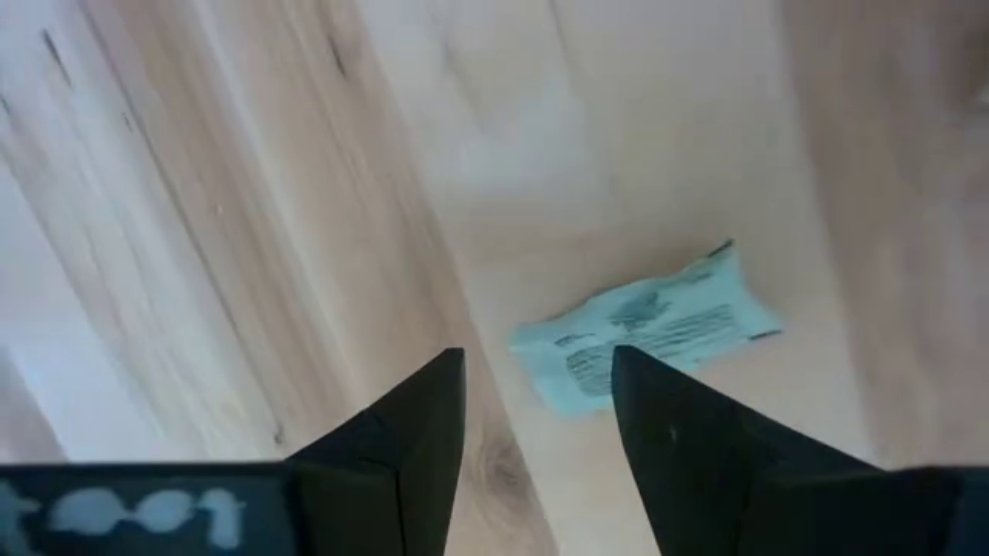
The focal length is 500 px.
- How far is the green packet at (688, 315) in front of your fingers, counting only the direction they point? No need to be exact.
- 2 centimeters
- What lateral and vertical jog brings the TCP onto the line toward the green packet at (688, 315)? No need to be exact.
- Right by 4 centimeters; up by 0 centimeters
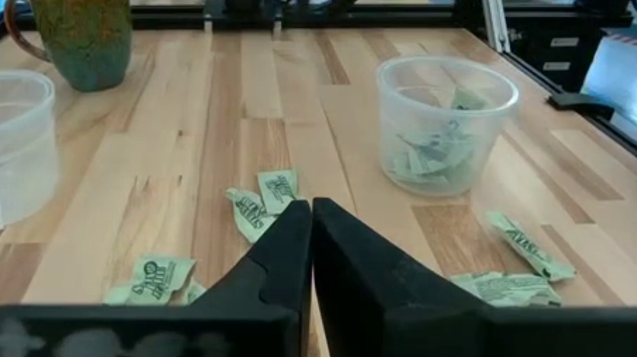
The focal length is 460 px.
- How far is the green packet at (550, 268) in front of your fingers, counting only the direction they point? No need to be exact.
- 16 centimeters
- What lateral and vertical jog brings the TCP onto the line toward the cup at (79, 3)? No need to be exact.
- Left by 21 centimeters; up by 3 centimeters
